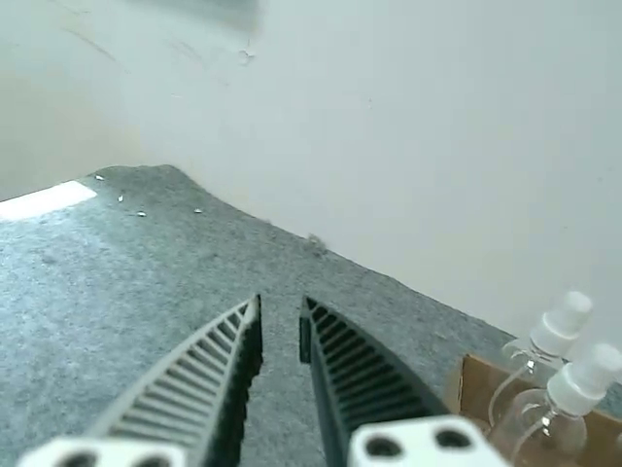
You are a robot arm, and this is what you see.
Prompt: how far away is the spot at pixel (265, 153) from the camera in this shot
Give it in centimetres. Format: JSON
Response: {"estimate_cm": 54.7}

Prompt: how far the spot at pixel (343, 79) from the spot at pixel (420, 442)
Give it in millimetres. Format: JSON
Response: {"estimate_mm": 448}

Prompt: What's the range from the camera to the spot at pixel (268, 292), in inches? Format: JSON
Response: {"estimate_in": 17.7}

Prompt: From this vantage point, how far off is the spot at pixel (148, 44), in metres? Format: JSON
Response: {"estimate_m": 0.566}

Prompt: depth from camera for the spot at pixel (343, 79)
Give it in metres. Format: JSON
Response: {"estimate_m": 0.473}

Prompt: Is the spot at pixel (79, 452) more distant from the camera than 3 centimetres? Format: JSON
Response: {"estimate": true}

